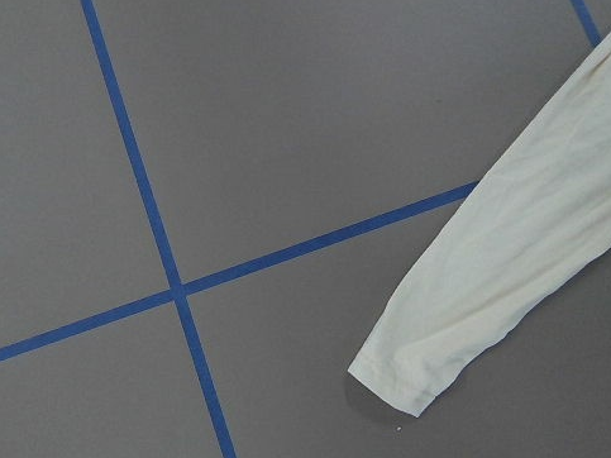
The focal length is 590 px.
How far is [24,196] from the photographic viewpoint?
495 millimetres

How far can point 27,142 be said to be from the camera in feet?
1.654

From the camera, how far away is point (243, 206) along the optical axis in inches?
19.35

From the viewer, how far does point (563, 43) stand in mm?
512

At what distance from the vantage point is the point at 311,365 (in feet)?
1.537

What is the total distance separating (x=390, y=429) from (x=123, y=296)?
23.9 centimetres

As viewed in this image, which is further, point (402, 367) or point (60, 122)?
point (60, 122)

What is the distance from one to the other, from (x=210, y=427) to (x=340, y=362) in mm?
115

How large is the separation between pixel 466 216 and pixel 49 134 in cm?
36.0

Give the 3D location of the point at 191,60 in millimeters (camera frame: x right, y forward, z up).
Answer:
(-100, 515, 148)

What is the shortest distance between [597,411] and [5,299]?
48.2 centimetres

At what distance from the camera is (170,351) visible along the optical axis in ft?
1.546

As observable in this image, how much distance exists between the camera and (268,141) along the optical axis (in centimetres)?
50.1

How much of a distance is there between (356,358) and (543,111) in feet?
0.835

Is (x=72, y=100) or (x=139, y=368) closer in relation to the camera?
(x=139, y=368)

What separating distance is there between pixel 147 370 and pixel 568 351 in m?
0.334

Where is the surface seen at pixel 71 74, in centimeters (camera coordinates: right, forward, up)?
(-20.7, 51.5, 13.7)

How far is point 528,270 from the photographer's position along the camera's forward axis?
47.5 centimetres

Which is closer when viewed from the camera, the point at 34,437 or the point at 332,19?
the point at 34,437

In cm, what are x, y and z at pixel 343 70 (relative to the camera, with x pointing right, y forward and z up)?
(3.2, 51.1, 13.7)

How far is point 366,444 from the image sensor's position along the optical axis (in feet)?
1.501
